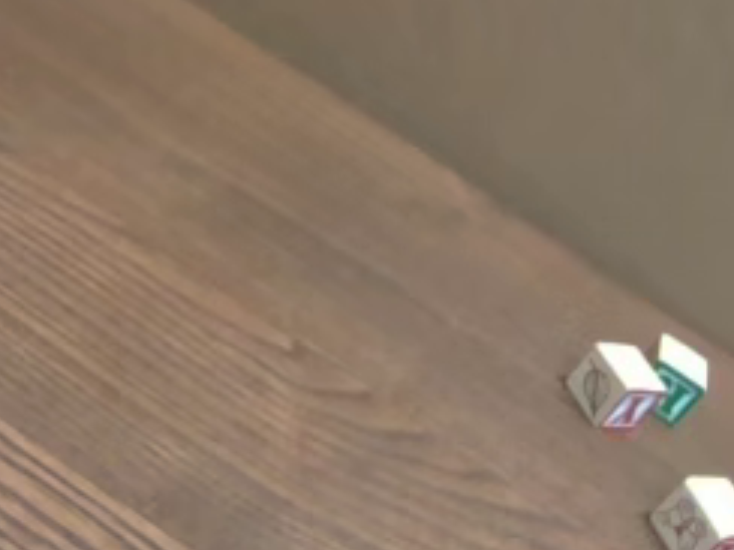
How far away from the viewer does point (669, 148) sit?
1.958 ft

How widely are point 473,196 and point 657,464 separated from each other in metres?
0.21

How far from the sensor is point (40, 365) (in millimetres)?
337

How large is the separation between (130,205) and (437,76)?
10.65 inches

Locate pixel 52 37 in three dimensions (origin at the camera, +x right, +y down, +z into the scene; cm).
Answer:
(-16.5, -12.6, 51.6)

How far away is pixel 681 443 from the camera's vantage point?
506mm

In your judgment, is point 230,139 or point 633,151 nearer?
point 230,139

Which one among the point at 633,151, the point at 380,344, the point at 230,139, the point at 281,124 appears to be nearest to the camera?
the point at 380,344

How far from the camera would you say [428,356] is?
1.490 ft

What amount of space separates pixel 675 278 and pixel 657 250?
0.071 feet

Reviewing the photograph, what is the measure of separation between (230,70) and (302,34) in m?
0.09

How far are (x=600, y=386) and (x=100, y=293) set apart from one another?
241mm

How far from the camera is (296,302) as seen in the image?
0.44 meters

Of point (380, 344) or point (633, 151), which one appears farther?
point (633, 151)

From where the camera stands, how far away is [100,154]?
0.45 m

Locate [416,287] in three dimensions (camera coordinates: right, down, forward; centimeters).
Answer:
(2.6, 0.5, 49.9)

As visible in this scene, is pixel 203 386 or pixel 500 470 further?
pixel 500 470

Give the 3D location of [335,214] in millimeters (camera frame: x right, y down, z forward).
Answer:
(-16, -32, 517)

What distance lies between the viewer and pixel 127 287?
390 mm

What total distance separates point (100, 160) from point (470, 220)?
0.765 ft

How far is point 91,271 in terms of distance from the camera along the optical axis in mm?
386

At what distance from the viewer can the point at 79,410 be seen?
331 mm

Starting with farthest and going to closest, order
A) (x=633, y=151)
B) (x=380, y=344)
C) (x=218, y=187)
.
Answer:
(x=633, y=151)
(x=218, y=187)
(x=380, y=344)
